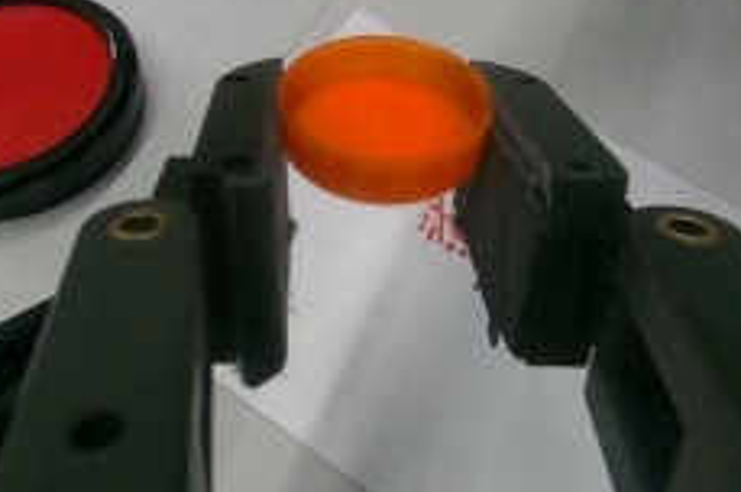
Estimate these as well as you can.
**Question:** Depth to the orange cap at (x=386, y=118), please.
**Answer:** It's 85 mm away.

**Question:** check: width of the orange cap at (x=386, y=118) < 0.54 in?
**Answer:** no

